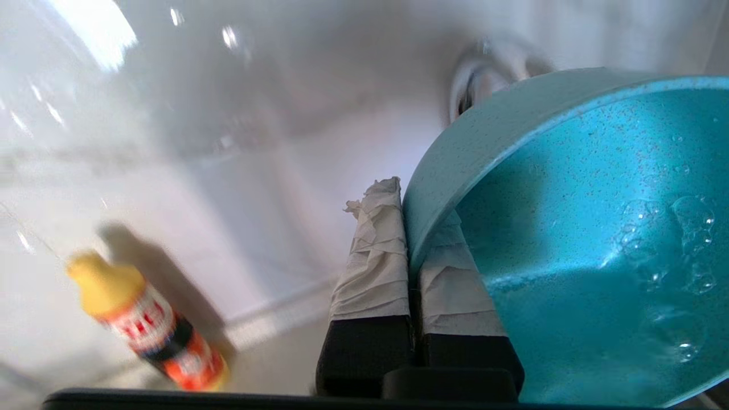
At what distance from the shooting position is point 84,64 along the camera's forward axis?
31.0 centimetres

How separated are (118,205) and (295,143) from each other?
0.19 metres

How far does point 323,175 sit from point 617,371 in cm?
33.4

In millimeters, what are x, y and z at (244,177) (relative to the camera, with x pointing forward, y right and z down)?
(407, -134, -35)

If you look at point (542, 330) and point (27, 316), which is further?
point (27, 316)

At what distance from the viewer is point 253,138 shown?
389 millimetres

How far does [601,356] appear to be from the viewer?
0.16m

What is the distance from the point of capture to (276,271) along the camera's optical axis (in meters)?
0.48

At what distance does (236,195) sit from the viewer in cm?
41.4

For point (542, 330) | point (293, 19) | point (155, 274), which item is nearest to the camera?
point (542, 330)

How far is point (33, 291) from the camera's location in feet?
1.27

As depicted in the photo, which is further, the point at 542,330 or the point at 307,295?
the point at 307,295

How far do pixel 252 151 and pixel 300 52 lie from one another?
0.11m

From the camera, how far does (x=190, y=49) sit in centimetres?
32.9

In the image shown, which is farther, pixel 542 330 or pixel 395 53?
pixel 395 53

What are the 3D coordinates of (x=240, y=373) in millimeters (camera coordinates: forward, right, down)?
(484, -165, 215)

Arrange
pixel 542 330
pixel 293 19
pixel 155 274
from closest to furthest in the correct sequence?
pixel 542 330 → pixel 293 19 → pixel 155 274

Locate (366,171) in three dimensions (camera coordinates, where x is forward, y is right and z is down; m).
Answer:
(0.443, 0.001, -0.046)

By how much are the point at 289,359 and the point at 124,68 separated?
0.38 m

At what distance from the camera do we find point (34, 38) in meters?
0.28

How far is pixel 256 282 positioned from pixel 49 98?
0.28 meters

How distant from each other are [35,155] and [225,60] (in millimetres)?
191

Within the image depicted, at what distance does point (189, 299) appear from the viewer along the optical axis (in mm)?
460
